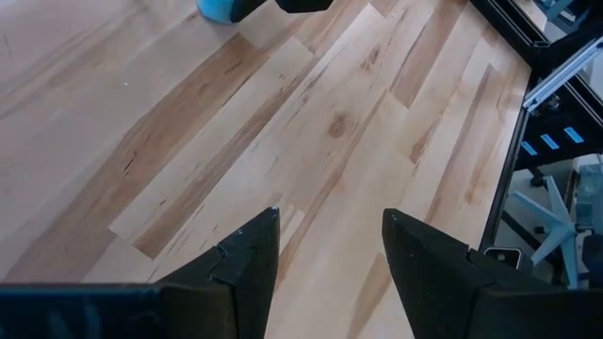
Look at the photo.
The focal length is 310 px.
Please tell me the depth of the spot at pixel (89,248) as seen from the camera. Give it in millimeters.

232 mm.

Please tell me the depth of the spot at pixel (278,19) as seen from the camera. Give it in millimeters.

364 mm.

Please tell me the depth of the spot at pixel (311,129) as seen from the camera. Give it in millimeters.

344 mm.

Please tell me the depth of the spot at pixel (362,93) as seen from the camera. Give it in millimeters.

390 mm.

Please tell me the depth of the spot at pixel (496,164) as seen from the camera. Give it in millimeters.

471 mm.

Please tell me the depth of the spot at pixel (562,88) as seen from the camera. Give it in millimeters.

599 mm.

